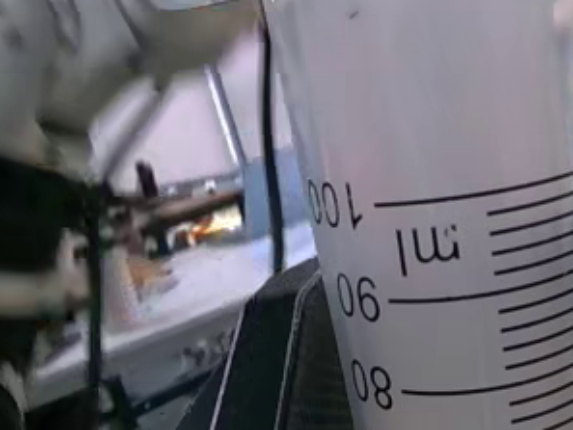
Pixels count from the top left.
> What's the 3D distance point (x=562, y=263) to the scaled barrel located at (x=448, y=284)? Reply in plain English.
Around 0.012 meters.
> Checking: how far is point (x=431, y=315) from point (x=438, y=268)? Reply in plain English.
I get 0.005 meters.
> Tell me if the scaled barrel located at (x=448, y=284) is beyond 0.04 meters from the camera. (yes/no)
Yes
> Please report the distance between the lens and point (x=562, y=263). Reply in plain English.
Maybe 0.075 meters.
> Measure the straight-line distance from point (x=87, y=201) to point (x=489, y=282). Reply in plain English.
About 0.212 meters apart.
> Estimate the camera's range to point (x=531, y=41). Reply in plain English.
0.072 meters.
